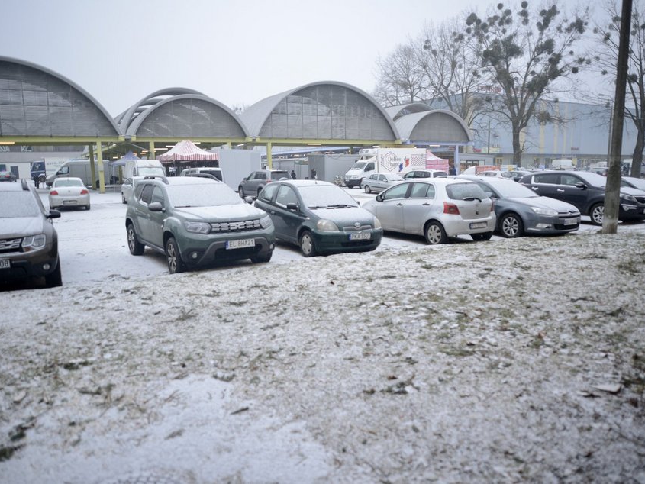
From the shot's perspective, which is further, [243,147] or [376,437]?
[243,147]

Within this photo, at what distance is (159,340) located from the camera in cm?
451

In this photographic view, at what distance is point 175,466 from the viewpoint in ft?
8.77

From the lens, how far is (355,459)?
2.71 metres

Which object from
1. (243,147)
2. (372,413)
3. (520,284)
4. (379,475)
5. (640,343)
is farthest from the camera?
(243,147)

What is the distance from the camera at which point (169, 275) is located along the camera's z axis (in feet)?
24.5

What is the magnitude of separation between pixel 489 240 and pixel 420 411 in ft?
27.0

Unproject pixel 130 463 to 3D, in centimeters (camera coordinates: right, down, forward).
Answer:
(-107, 124, 269)

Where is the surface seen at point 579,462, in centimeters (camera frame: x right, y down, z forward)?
(141, 121, 265)

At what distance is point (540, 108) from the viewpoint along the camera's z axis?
4811cm

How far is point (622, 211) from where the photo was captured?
1402 cm

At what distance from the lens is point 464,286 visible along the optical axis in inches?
240

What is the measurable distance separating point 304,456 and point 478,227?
30.0 feet

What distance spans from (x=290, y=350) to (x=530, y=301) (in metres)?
2.87

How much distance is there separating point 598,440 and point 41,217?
25.9 feet

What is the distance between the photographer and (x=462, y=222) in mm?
10778

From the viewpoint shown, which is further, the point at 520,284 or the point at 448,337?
the point at 520,284

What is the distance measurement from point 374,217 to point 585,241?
417 cm

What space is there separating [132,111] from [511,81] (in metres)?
33.9

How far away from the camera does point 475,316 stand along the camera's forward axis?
16.2 feet

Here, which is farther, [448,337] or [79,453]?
[448,337]

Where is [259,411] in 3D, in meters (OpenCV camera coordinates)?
(-0.43, 1.14, 3.25)

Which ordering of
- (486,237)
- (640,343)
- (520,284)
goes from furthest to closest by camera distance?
(486,237) > (520,284) > (640,343)
